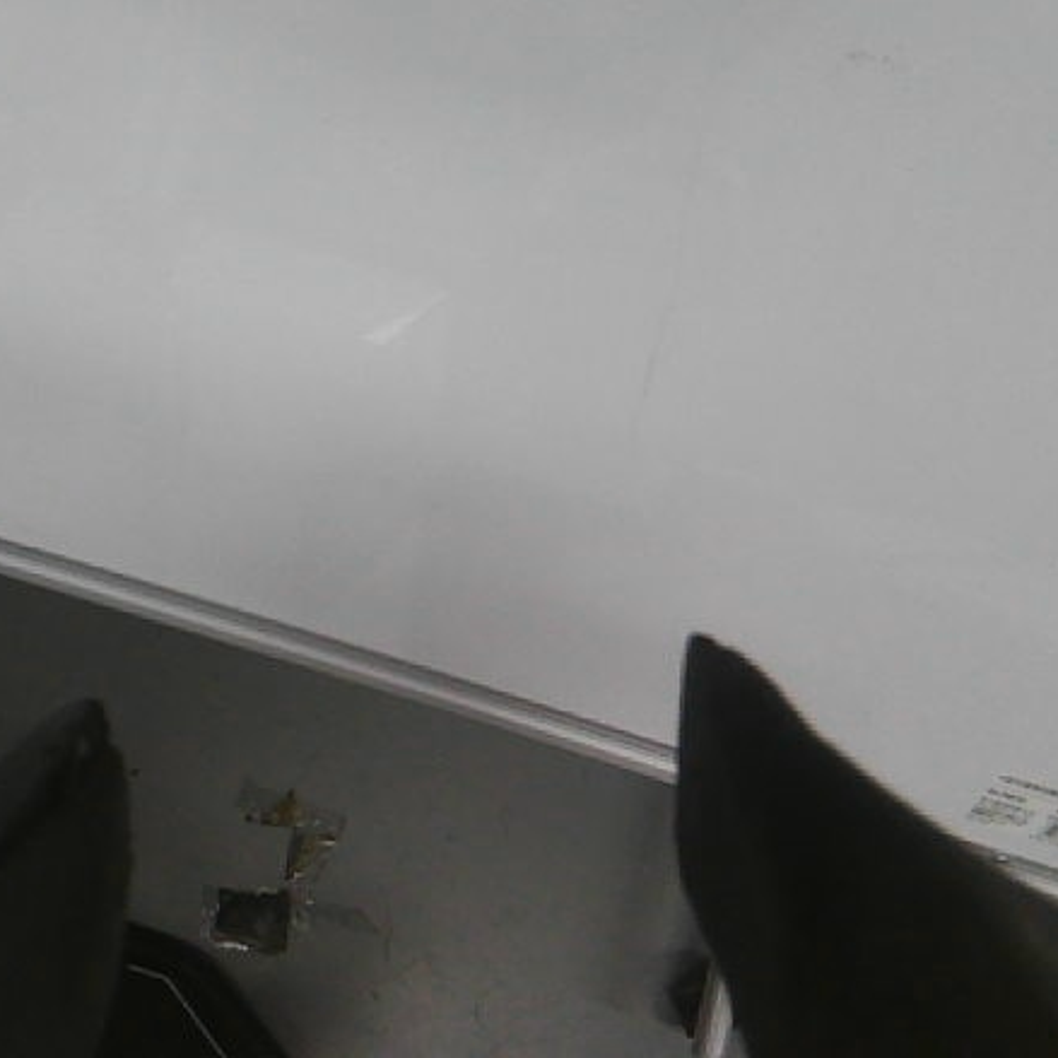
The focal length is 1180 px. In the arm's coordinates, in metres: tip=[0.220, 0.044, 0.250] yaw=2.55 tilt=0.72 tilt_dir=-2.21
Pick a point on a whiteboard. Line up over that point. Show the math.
Whiteboard: at (471, 300)
Spot straight below the gripper: (370, 886)
Gap right in the image ≈ 0.025 m
Gap up in the image ≈ 0.141 m
Image right, in the arm's axes = (cos(yaw), sin(yaw)) = (cos(2.55), sin(2.55)) = (-0.830, 0.558)
Image up, in the arm's axes = (-sin(yaw), cos(yaw)) = (-0.558, -0.830)
Move = gap right × image right + gap up × image up = 0.025 × (-0.830, 0.558) + 0.141 × (-0.558, -0.830) = (-0.099, -0.103) m
Goal = tip + move = (0.220, 0.044) + (-0.099, -0.103) = (0.121, -0.059) m
Distance to move = √((-0.099)² + (-0.103)²) = 0.143 m
Lined up before the move (within 0.02 m)? 0.143 ≥ 0.02, so no
